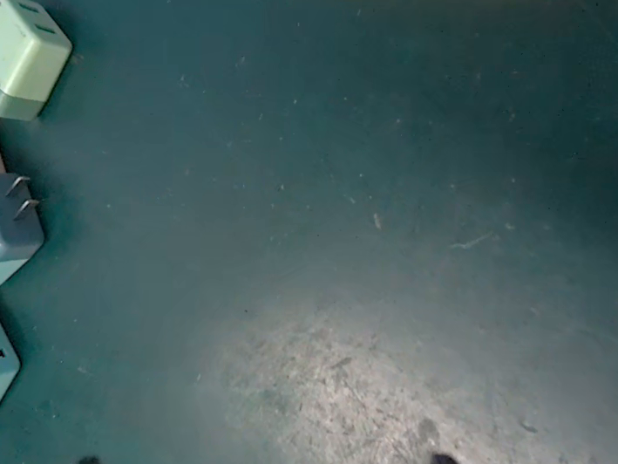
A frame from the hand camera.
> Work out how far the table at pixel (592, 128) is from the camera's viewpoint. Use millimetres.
about 177 millimetres
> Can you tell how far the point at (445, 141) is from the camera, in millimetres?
about 196 millimetres
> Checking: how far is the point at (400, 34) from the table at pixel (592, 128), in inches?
about 2.6 inches
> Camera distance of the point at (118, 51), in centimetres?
about 26.5 centimetres
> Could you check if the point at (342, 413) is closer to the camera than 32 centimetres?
yes
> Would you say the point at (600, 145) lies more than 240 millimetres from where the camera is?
no
